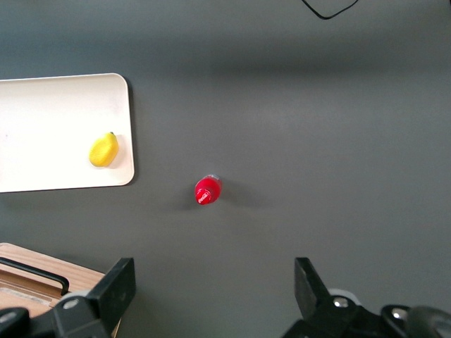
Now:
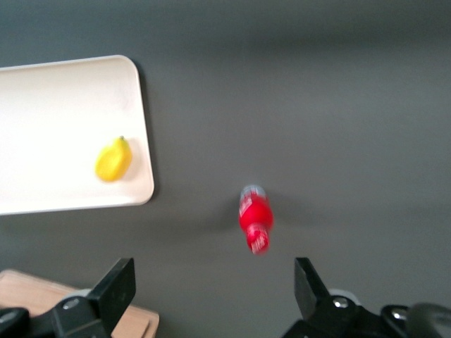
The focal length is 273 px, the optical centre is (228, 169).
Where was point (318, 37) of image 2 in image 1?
[258, 67]
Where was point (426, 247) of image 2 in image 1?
[342, 225]
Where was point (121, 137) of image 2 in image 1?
[111, 133]
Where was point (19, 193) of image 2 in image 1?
[24, 175]
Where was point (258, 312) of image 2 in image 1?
[213, 278]
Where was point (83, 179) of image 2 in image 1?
[78, 165]
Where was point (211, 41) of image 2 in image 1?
[182, 66]
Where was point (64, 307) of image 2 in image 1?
on the gripper
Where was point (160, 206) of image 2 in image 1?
[138, 188]
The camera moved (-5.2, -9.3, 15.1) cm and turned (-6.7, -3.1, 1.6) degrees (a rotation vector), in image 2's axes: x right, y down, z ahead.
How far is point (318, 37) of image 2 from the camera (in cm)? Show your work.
In image 1: (258, 67)
Lens distortion: small
With the camera's turn undone = (258, 67) rotated by (6.7, 3.1, -1.6) degrees = (272, 27)
Disparity in x = 272 - 318 = -46 px
Pixels from centre = 272 - 228 = 44 px
Depth = (focal length · move right - pixels from centre · move ahead) / disparity = (273 · (-5.2) - 44 · 15.1) / (-46) = (-1419.6 - 664.4) / (-46) = -2084 / (-46) = 45.3 cm
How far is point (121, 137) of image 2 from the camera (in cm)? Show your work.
In image 1: (111, 133)
Lens distortion: small
With the camera's turn undone = (111, 133) rotated by (6.7, 3.1, -1.6) degrees = (124, 104)
Disparity in y = 104 - 137 = -33 px
Pixels from centre = 104 - 169 = -65 px
Depth = (focal length · move down - pixels from centre · move ahead) / disparity = (273 · (-9.3) - (-65) · 15.1) / (-33) = (-2538.9 - (-981.5)) / (-33) = -1557.4 / (-33) = 47.2 cm
